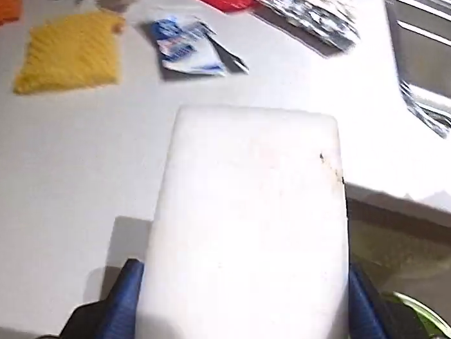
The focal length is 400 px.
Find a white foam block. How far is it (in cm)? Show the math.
Position in the image: (249, 253)
Edge pixels: (145, 252), (347, 267)
Apparent size = √((347 - 145)² + (267 - 252)²) = 203 px
Actual size ≈ 5.9 cm
Depth = focal length · actual size / apparent size = 400 · 5.9 / 203 = 11.6 cm
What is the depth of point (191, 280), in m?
0.108
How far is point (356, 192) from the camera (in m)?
0.294
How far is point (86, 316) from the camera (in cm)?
8.5
